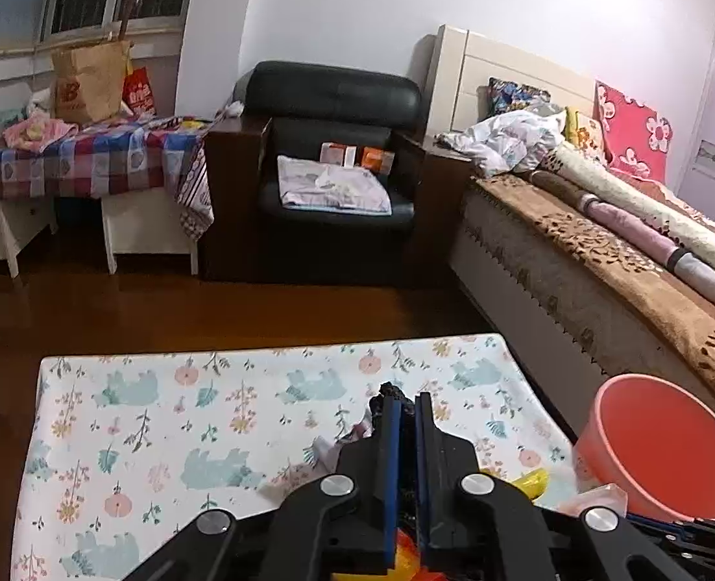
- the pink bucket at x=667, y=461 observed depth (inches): 14.3
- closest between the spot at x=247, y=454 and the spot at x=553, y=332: spot at x=247, y=454
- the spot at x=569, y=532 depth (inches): 2.5
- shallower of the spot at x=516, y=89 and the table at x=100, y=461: table at x=100, y=461
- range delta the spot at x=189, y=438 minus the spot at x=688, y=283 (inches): -17.4
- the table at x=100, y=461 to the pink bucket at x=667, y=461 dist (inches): 24.5
